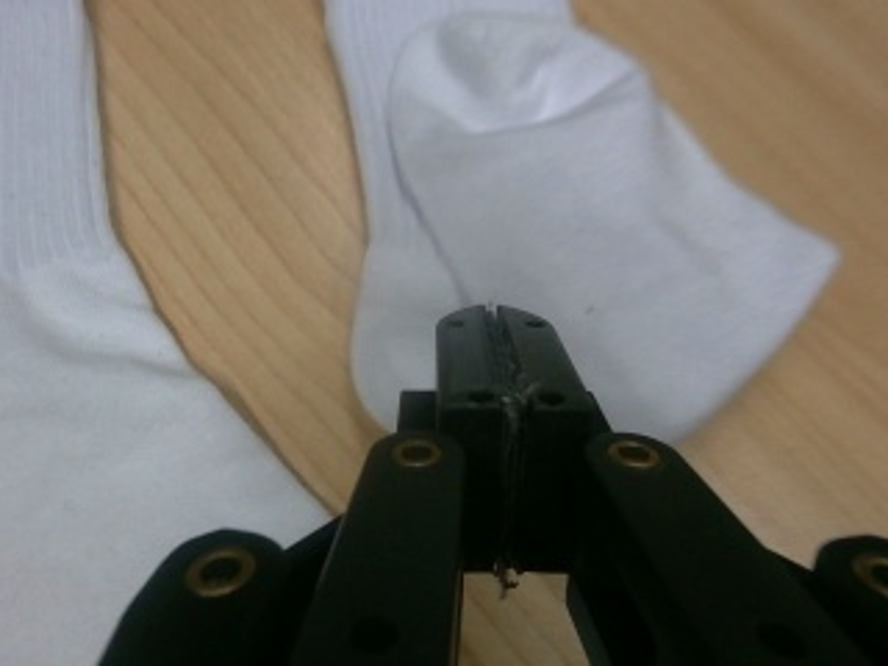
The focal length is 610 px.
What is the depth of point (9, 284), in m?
0.133
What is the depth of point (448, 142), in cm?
14.9
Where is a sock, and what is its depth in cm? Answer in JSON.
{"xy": [592, 228], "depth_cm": 13.6}
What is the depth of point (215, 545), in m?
0.061
